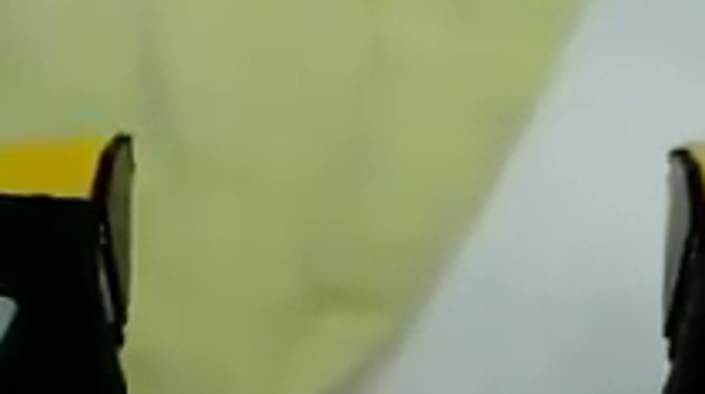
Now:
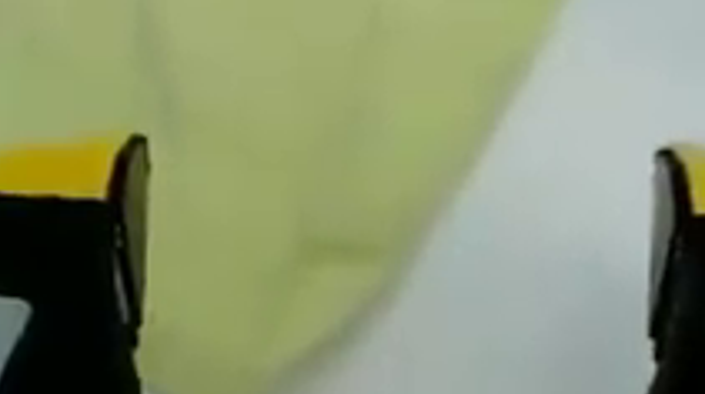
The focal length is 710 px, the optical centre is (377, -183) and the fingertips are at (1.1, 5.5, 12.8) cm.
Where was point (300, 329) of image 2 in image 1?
[308, 377]
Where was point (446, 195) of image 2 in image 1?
[452, 241]
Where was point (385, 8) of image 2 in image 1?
[389, 44]
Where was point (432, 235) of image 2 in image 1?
[439, 283]
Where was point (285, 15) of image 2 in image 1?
[290, 53]
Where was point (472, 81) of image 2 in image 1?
[477, 121]
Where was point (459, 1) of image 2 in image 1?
[462, 39]
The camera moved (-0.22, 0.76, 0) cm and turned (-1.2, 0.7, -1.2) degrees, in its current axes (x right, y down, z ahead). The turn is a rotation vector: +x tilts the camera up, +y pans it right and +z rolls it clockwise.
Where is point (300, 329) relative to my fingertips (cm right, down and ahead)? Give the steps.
Match in image 1: (308, 377)
Lens distortion: too large to triangulate
Depth ~ 11.8 cm
Right of the camera ~ -1.6 cm
Down from the camera ~ 10.6 cm
Offset = (right, down, depth) - fingertips = (-1.6, 10.6, 11.8) - (1.1, 5.5, 12.8) = (-2.7, 5.1, -1.0) cm
Would closing now pinch that exact spot? no
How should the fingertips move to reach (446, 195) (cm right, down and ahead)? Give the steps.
Match in image 1: (452, 241)
Lens distortion: too large to triangulate
Depth ~ 14.1 cm
Right of the camera ~ 1.5 cm
Down from the camera ~ 8.4 cm
Offset = (right, down, depth) - fingertips = (1.5, 8.4, 14.1) - (1.1, 5.5, 12.8) = (0.4, 2.9, 1.3) cm
Would closing now pinch that exact spot? no
